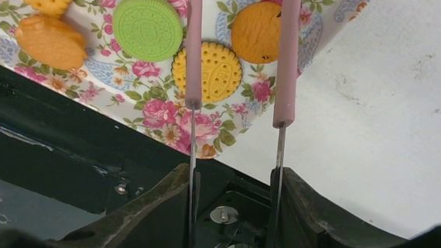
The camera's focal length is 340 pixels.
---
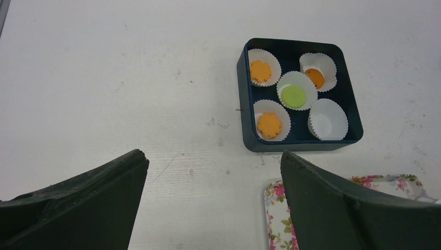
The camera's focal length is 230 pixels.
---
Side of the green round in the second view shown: right.
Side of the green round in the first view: left.
